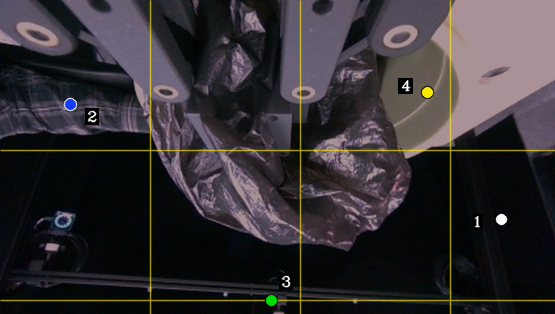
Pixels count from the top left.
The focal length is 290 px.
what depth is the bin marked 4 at Roughly 8.3 inches.
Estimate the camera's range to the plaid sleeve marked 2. Roughly 18.3 inches.
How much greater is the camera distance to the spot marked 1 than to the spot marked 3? Roughly 7.1 inches.
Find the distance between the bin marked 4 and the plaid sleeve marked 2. Roughly 20.5 inches.
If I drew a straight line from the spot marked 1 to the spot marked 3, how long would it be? Roughly 45.7 inches.
